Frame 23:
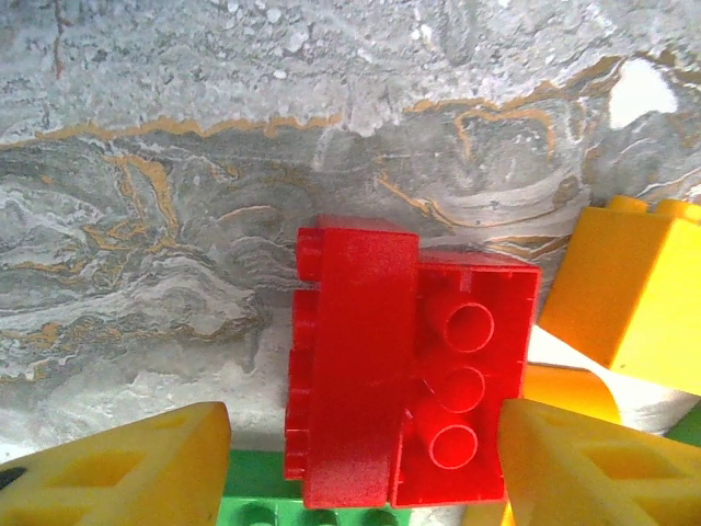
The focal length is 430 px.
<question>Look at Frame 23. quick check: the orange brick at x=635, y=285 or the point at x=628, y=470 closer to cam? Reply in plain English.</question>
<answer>It's the point at x=628, y=470.</answer>
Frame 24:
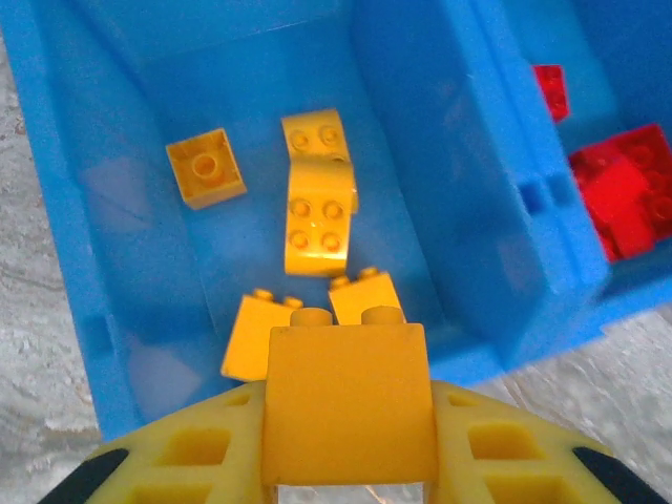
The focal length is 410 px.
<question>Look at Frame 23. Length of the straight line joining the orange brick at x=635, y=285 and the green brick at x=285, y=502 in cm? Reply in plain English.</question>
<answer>Around 10.1 cm, point to point.</answer>
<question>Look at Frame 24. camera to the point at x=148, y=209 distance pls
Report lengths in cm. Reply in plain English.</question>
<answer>Roughly 18.2 cm from the viewpoint.</answer>
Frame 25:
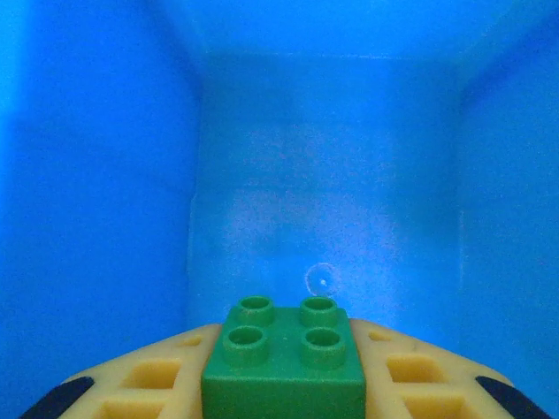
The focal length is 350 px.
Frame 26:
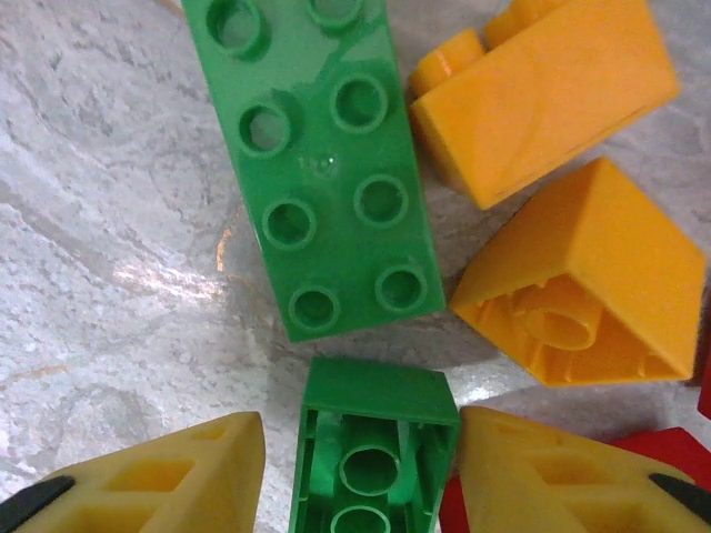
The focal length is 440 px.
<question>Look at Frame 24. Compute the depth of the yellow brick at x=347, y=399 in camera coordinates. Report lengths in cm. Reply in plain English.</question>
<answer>7.3 cm.</answer>
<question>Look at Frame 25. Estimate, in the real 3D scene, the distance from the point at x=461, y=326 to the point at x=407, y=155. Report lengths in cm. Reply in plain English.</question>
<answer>Approximately 8.4 cm.</answer>
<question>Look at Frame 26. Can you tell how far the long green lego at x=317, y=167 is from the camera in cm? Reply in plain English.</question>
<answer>It's roughly 7.3 cm from the lens.</answer>
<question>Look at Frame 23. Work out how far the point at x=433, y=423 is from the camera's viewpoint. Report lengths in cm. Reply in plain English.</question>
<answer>10.1 cm or so.</answer>
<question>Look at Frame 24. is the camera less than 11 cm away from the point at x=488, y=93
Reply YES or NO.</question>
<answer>NO</answer>
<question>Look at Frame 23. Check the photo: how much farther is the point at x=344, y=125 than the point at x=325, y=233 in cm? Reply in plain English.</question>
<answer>I'd say 2.7 cm.</answer>
